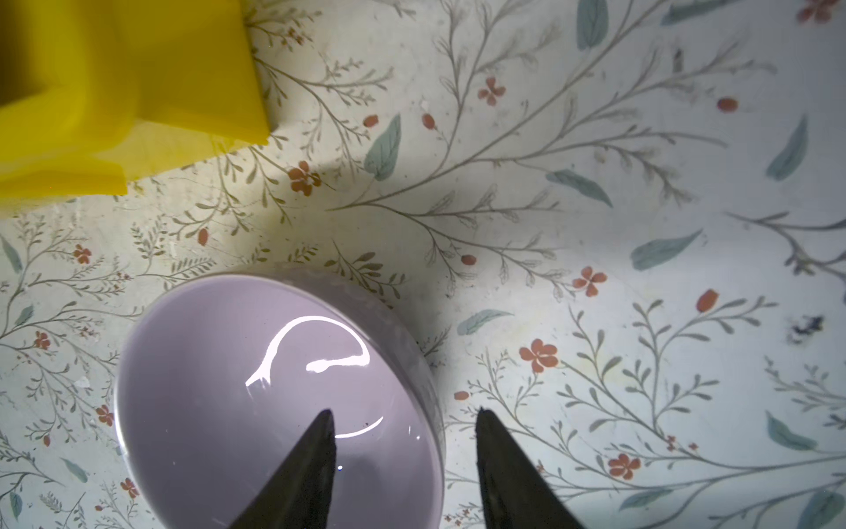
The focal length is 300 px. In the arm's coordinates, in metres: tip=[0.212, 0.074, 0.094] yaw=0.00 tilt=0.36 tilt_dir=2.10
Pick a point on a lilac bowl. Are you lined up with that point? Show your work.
Lilac bowl: pixel (256, 389)
Where the gripper would land: (430, 326)
Offset right in the picture ≈ -0.109 m
Offset up in the picture ≈ -0.043 m
Picture right, in the arm's axes = (cos(yaw), sin(yaw)) = (cos(0.00), sin(0.00)) = (1.000, 0.000)
Picture up, in the arm's axes = (-sin(yaw), cos(yaw)) = (0.000, 1.000)
Move = offset right × picture right + offset up × picture up = -0.109 × (1.000, 0.000) + (-0.043) × (0.000, 1.000) = (-0.109, -0.043) m
Target = tip + move = (0.212, 0.074) + (-0.109, -0.043) = (0.103, 0.031) m
Length of the move = √((-0.109)² + (-0.043)²) = 0.117 m
Lined up (within 0.02 m)? 0.117 ≥ 0.02, so no
